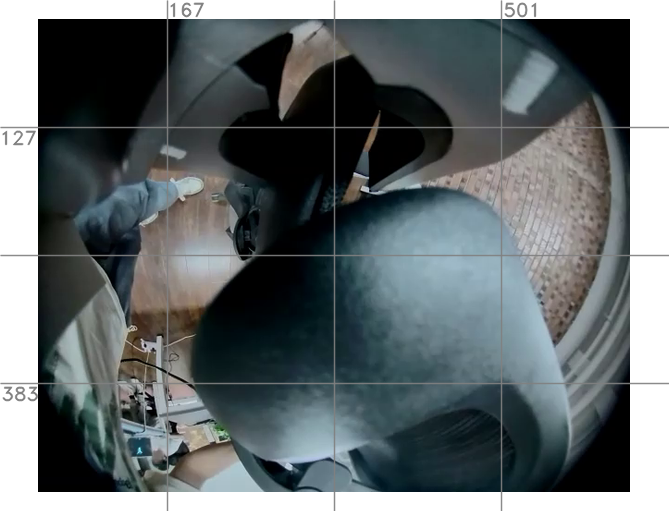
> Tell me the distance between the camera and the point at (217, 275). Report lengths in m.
Depth: 0.930 metres.
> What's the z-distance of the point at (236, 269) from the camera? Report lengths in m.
Depth: 1.011 metres.
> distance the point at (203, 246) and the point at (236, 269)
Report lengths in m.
They're about 0.320 metres apart.
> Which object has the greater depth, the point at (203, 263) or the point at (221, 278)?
That's the point at (221, 278).
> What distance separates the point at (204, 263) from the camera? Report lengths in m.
0.833 metres from the camera.
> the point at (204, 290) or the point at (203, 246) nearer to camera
The nearer one is the point at (203, 246).
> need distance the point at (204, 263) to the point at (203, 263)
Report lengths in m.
Around 0.014 metres.
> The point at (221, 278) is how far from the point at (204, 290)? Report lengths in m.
They're about 0.192 metres apart.
